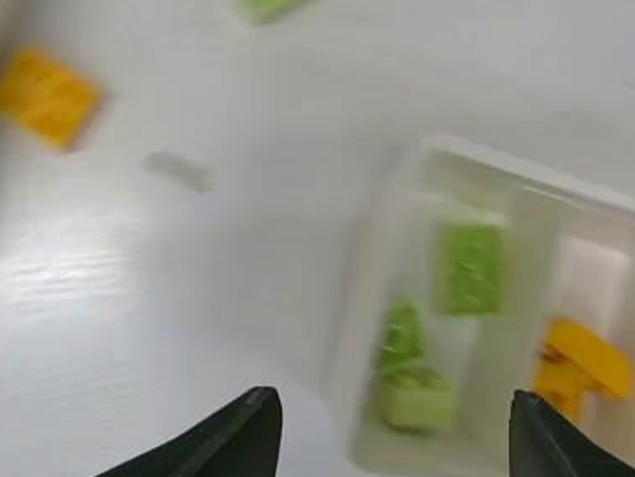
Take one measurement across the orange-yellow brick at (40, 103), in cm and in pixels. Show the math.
Physical span ~ 3.1 cm
Opposite edges: (24, 130), (64, 66)
Span in pixels = sqrt((64 - 24)**2 + (130 - 66)**2) = 75 px
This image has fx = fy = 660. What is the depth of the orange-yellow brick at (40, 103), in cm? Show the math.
Distance = focal length * physical span / span in pixels = 660 * 3.1 / 75 = 27.3 cm
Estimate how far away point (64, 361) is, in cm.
30.6
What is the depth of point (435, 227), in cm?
35.6
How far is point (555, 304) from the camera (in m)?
0.385
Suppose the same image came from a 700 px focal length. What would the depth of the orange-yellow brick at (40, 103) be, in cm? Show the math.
Distance = focal length * physical span / span in pixels = 700 * 3.1 / 75 = 28.9 cm
